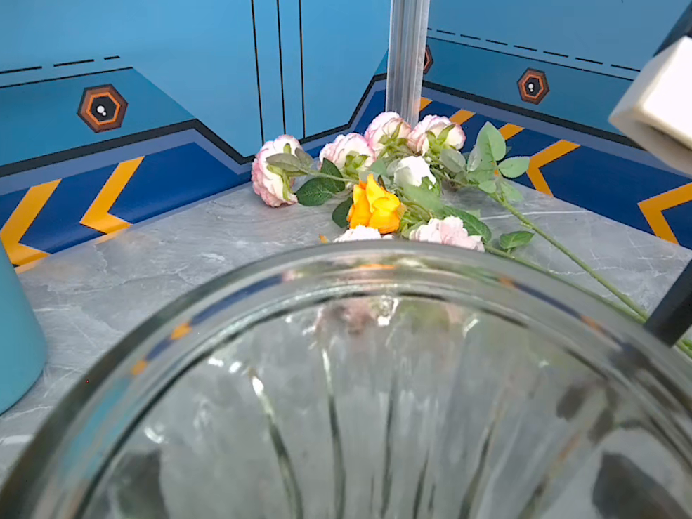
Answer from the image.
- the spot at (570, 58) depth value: 0.575 m
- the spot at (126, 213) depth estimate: 0.549 m
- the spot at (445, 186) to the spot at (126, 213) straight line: 0.379 m
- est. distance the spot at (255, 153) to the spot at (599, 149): 0.460 m
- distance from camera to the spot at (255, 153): 0.641 m
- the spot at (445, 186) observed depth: 0.597 m
